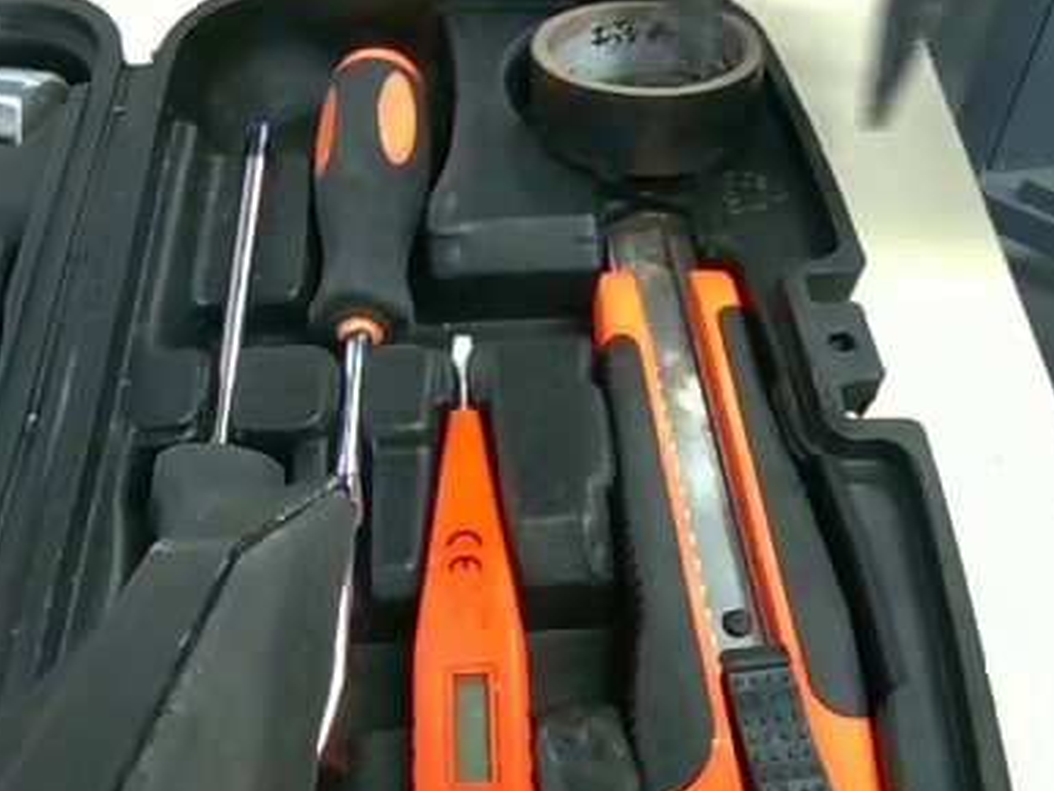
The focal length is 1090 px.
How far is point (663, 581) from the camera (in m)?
0.174
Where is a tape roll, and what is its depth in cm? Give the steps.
Pixel: (620, 110)
Opposite edges: (532, 88), (759, 88)
Size in the image = 759 − 532 = 227 px
Physical size ≈ 4.9 cm
Distance from the camera = focal length × physical size / size in the image = 1090 × 4.9 / 227 = 23.5 cm
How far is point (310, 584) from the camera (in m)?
0.089
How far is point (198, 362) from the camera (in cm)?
19.2
